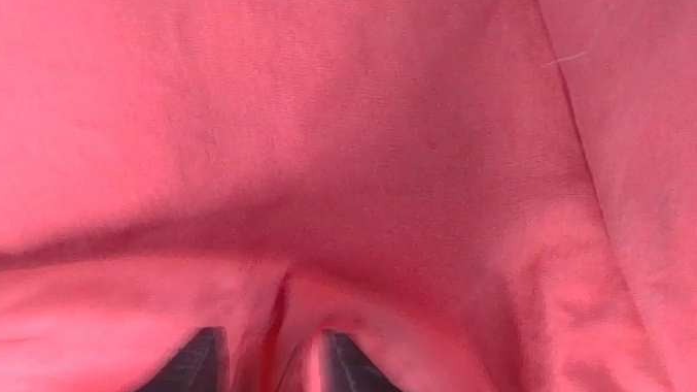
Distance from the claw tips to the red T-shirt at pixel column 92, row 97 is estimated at 9.0 centimeters.
